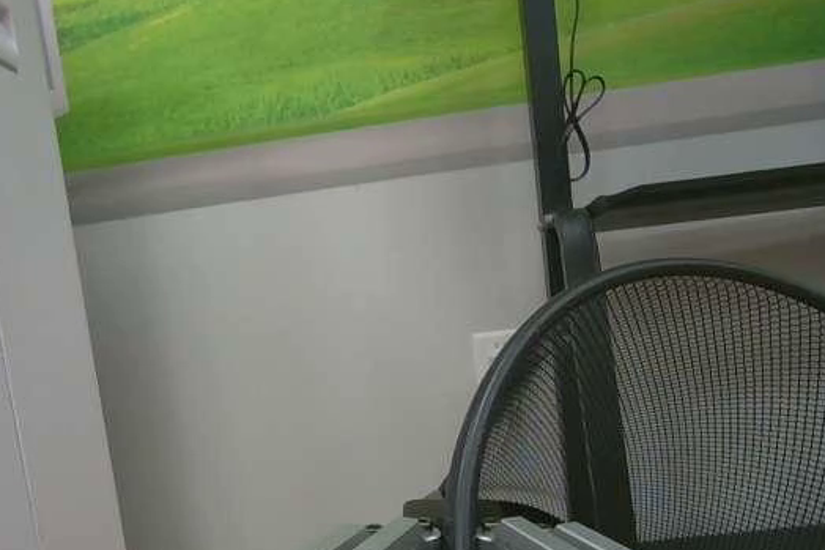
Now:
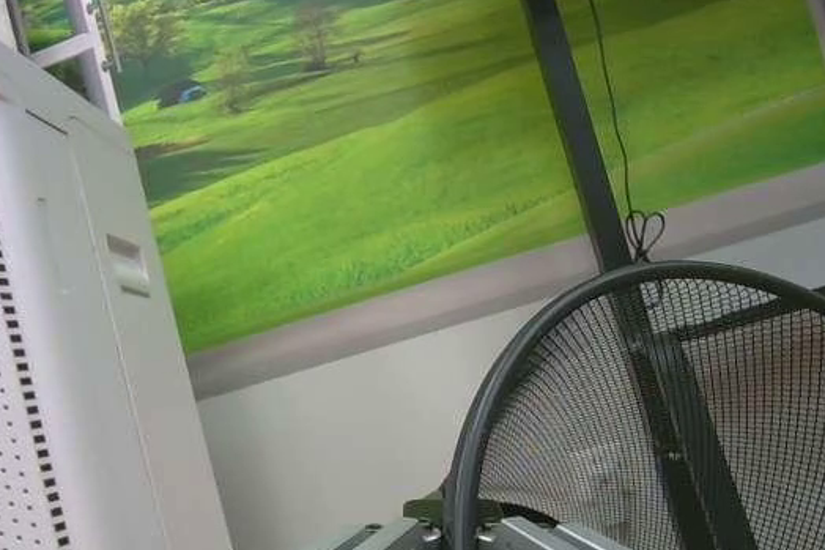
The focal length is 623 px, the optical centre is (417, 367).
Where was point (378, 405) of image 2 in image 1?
[285, 255]
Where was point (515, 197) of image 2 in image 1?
[462, 49]
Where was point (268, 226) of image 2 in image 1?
[189, 37]
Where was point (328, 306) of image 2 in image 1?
[245, 139]
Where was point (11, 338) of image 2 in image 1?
out of view
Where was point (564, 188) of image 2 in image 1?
[514, 47]
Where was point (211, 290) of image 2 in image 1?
[119, 101]
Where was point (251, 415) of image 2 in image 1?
[149, 246]
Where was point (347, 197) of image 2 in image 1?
[280, 18]
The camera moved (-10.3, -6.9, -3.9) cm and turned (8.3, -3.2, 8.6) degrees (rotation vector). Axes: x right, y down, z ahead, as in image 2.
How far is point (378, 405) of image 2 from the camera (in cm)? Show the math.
In image 1: (285, 255)
Lens distortion: small
Corrected for the turn = (285, 255) rotated by (-8.3, 3.2, -8.6) degrees = (314, 365)
Disparity in x = 314 - 378 = -64 px
Pixels from centre = 314 - 417 = -103 px
Depth = (focal length × move right - pixels from centre × move ahead) / disparity = (623 × (-10.3) - (-103) × (-3.9)) / (-64) = (-6416.9 - 401.7) / (-64) = -6818.6 / (-64) = 106.5 cm
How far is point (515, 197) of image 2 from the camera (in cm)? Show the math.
In image 1: (462, 49)
Lens distortion: small
Corrected for the turn = (462, 49) rotated by (-8.3, 3.2, -8.6) degrees = (454, 149)
Disparity in x = 454 - 515 = -61 px
Pixels from centre = 454 - 417 = 37 px
Depth = (focal length × move right - pixels from centre × move ahead) / disparity = (623 × (-10.3) - 37 × (-3.9)) / (-61) = (-6416.9 - (-144.3)) / (-61) = -6272.6 / (-61) = 102.8 cm
